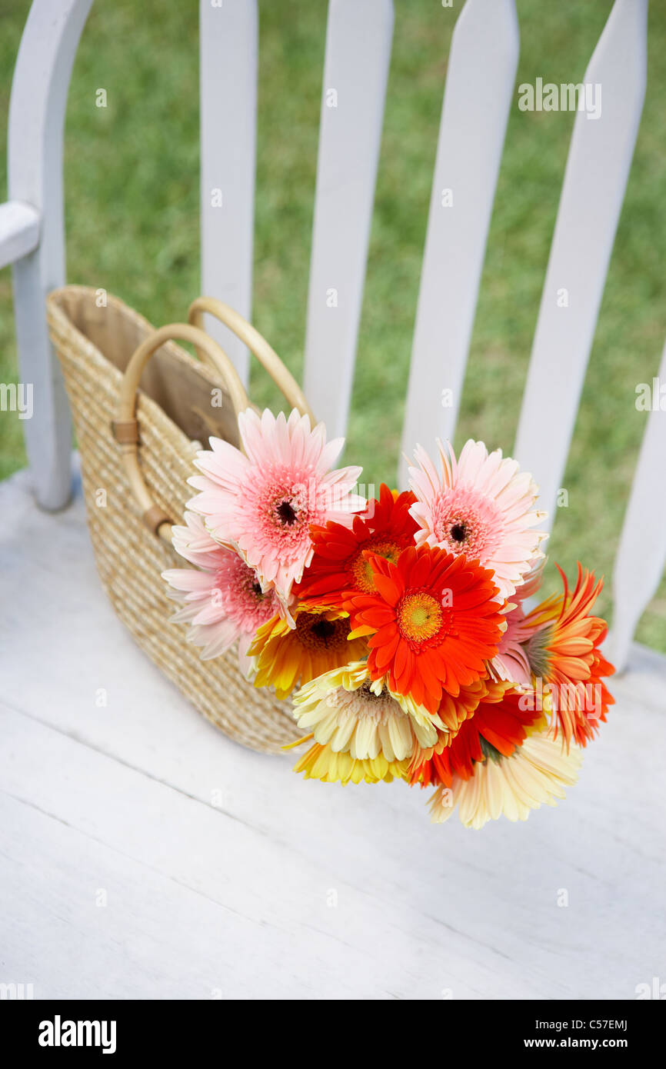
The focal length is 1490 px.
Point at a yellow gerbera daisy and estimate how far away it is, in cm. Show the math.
Location: (510, 783)
Endpoints: (432, 814), (581, 754)
Apparent size = √((581 − 432)² + (814 − 754)²) = 161 px
Physical size ≈ 9.3 cm
Depth = focal length × physical size / apparent size = 1490 × 9.3 / 161 = 86.1 cm
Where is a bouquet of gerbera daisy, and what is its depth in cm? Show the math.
Location: (396, 614)
Endpoints: (197, 467), (578, 750)
Apparent size = √((578 − 197)² + (750 − 467)²) = 475 px
Physical size ≈ 26.6 cm
Depth = focal length × physical size / apparent size = 1490 × 26.6 / 475 = 83.4 cm
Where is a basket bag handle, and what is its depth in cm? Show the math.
Location: (214, 361)
Endpoints: (128, 481), (246, 321)
Apparent size = √((246 − 128)² + (481 − 321)²) = 199 px
Physical size ≈ 12.6 cm
Depth = focal length × physical size / apparent size = 1490 × 12.6 / 199 = 94.3 cm
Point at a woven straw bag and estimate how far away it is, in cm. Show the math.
Location: (159, 474)
Endpoints: (121, 301), (236, 740)
Apparent size = √((236 − 121)² + (740 − 301)²) = 454 px
Physical size ≈ 31.6 cm
Depth = focal length × physical size / apparent size = 1490 × 31.6 / 454 = 103.7 cm
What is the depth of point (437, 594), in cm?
80.2
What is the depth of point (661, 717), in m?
1.097
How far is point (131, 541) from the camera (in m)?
1.050
